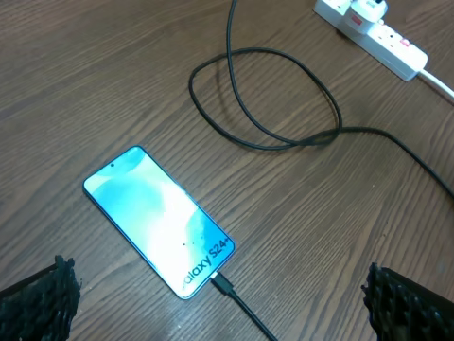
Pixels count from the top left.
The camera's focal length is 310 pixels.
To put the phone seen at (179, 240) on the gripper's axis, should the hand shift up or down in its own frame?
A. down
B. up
A. down
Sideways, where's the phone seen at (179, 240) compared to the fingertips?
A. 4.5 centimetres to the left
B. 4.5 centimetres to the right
A. 4.5 centimetres to the left
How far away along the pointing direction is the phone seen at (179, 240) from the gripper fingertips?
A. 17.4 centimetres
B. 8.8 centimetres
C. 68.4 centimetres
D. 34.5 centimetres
A. 17.4 centimetres
